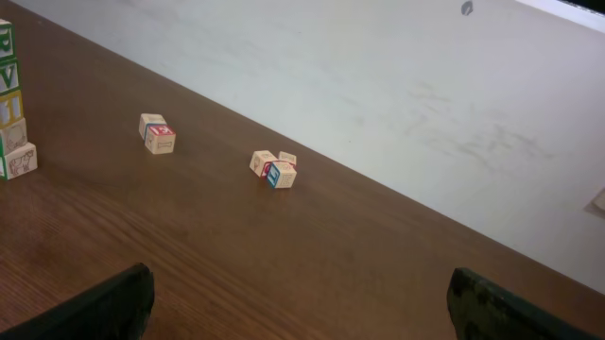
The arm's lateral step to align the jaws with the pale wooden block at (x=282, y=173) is 2.9cm to the left.
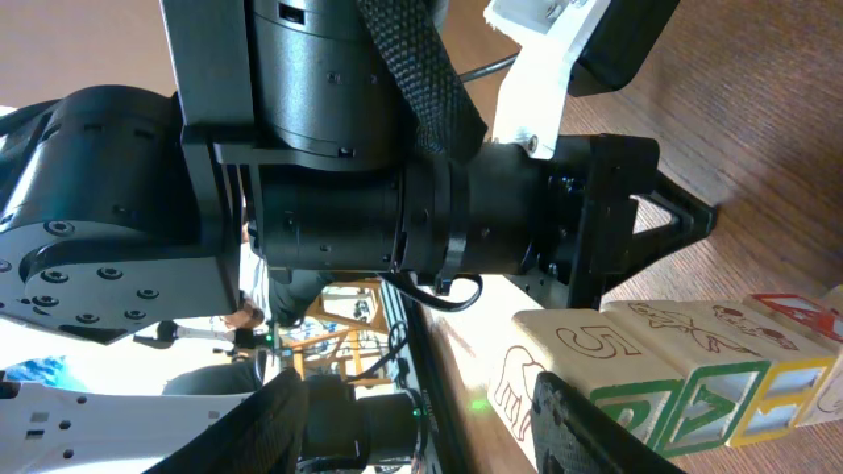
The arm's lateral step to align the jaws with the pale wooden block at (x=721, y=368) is 7.2cm to the right.
